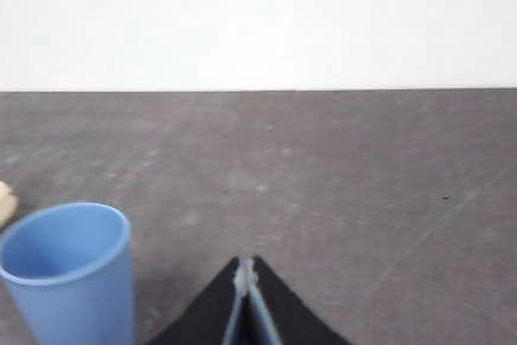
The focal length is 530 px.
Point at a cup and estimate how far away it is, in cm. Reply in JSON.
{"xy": [63, 262], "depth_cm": 36.0}
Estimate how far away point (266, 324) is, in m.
0.096
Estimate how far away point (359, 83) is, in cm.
76.1
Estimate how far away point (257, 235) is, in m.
0.495
